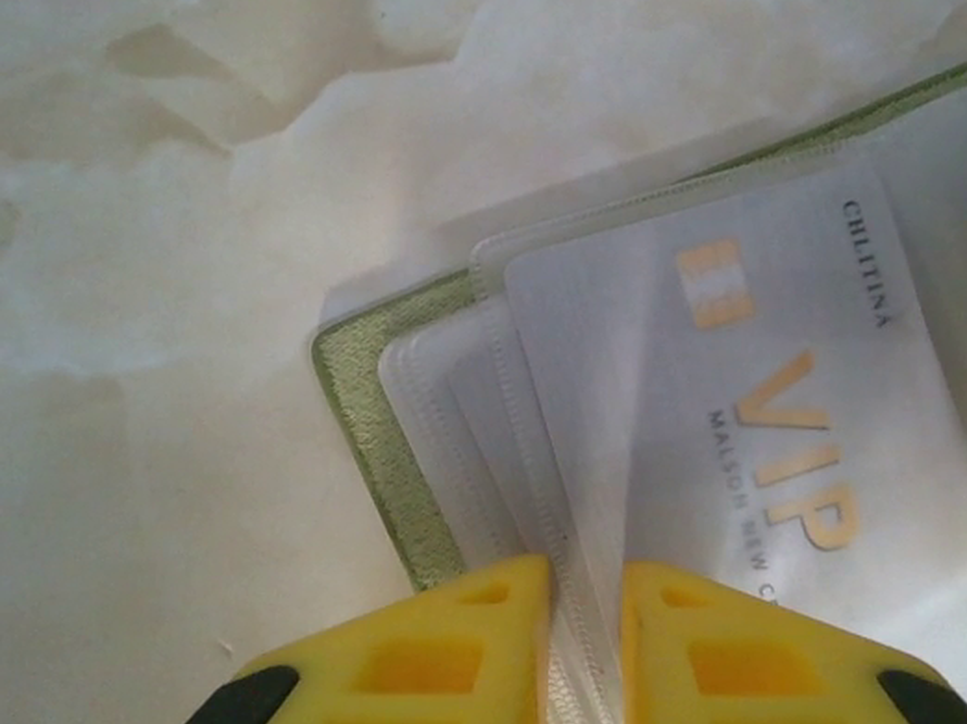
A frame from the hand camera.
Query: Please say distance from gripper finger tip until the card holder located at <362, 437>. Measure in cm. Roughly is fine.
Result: 4
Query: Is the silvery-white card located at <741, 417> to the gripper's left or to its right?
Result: right
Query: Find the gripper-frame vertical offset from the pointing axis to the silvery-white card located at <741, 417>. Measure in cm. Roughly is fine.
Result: up: 2
